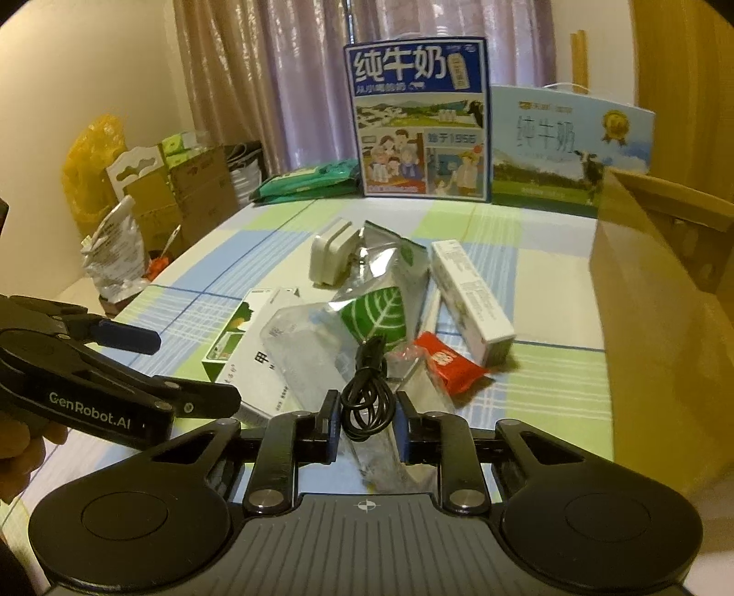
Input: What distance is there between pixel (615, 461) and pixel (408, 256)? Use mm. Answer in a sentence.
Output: distance from pixel (615, 461) to pixel (408, 256) is roughly 258 mm
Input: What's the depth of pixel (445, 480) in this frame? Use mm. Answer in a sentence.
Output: Pixel (445, 480) is at a depth of 63 mm.
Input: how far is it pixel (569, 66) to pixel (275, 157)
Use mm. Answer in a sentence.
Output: Pixel (569, 66) and pixel (275, 157) are 1321 mm apart.
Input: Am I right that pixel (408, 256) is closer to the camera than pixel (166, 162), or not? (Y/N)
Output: Y
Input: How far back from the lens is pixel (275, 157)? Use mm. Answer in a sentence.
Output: Pixel (275, 157) lies at roughly 1488 mm from the camera.
